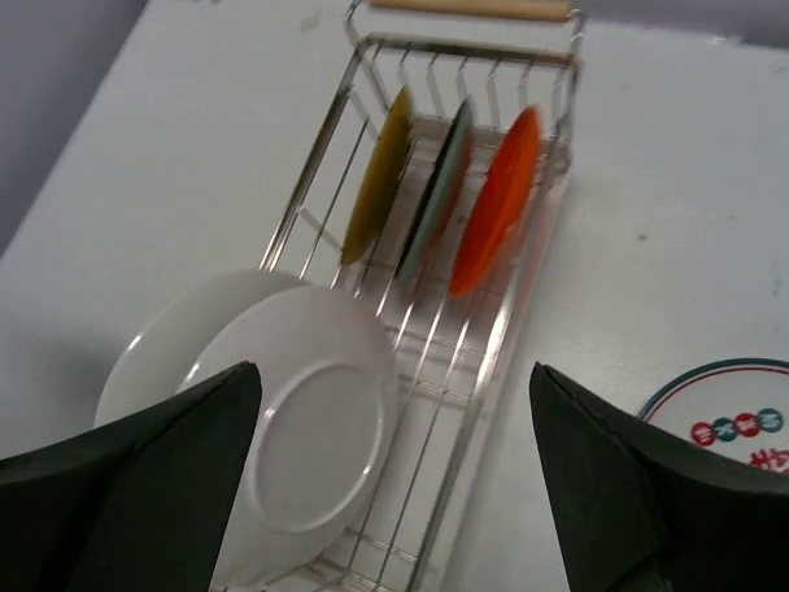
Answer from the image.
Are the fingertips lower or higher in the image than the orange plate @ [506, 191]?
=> Lower.
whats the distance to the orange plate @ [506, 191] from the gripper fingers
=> About 19.9 cm.
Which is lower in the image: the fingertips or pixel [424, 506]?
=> Pixel [424, 506].
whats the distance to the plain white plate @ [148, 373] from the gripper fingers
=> About 19.5 cm.
